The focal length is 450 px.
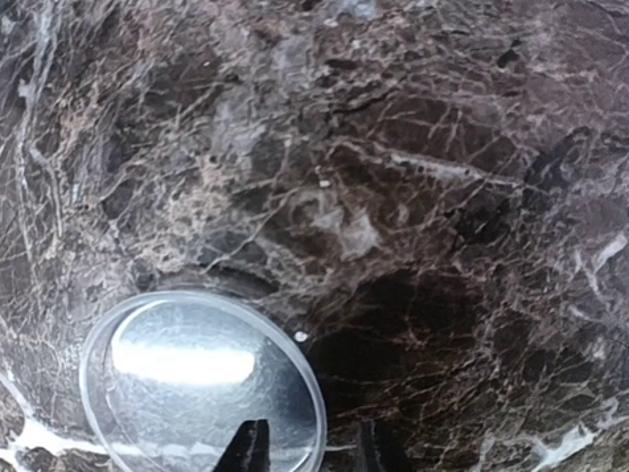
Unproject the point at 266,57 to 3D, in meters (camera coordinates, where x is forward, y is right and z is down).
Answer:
(0.095, -0.011, -0.040)

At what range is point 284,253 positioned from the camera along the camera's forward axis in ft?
0.33

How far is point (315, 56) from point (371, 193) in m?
0.03

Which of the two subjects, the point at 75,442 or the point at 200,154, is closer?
the point at 200,154

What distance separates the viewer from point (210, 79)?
0.10 metres

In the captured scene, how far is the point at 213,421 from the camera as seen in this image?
11.2cm

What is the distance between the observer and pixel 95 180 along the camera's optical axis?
0.10 m

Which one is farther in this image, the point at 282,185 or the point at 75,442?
the point at 75,442

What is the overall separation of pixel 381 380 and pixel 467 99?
0.221ft

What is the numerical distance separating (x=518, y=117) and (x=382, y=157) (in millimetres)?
32

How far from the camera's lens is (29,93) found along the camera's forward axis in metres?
0.10

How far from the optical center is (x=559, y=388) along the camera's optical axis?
0.10 metres

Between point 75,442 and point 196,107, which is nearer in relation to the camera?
point 196,107

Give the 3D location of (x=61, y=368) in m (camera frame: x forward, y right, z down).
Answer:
(0.116, -0.074, 0.040)

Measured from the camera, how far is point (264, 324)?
0.10 m

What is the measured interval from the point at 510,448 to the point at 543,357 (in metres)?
0.03

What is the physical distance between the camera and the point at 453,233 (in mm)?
97

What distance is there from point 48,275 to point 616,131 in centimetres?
15.1

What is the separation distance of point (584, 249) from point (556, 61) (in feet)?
0.14

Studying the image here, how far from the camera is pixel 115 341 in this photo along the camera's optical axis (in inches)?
4.39

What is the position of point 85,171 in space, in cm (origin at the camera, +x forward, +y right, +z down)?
(10.5, -5.9, -1.6)
